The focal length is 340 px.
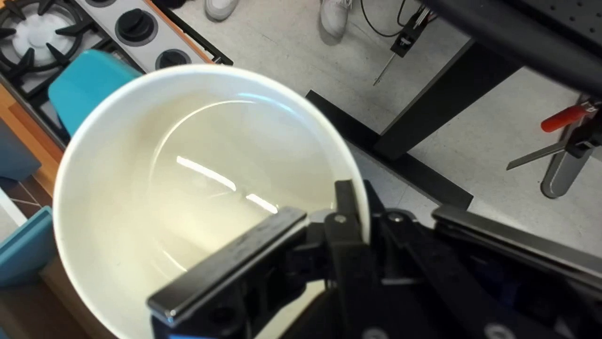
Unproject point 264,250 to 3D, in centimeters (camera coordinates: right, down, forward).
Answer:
(-1.1, 2.4, 10.3)

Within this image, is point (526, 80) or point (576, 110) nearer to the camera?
point (576, 110)

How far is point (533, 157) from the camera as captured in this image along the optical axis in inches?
21.47

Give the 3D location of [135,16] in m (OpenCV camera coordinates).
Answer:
(-0.233, -0.216, 0.487)

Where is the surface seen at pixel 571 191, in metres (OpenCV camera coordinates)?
(0.832, 0.067, 1.060)

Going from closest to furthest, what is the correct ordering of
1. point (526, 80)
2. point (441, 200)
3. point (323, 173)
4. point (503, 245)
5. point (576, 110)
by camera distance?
point (503, 245)
point (323, 173)
point (576, 110)
point (441, 200)
point (526, 80)

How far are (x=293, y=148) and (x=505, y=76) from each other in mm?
456

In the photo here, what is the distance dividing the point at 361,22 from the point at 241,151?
3.688 ft

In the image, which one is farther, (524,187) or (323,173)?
(524,187)

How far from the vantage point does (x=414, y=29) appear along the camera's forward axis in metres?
0.470

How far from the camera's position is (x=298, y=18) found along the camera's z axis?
115.9 centimetres

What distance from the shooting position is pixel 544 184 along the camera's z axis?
3.413ft

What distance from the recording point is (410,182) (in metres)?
1.032

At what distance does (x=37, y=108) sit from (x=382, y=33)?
3.298ft

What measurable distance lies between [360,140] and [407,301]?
981 mm

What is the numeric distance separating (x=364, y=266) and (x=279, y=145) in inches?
3.88

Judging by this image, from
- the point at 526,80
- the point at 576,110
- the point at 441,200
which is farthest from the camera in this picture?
the point at 526,80

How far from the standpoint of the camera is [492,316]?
73mm

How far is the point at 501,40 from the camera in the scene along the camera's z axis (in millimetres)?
423

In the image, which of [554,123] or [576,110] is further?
[554,123]

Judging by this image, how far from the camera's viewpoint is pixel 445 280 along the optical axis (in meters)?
0.085

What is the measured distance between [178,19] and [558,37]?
515 mm

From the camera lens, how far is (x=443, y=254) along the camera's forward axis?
3.81 inches
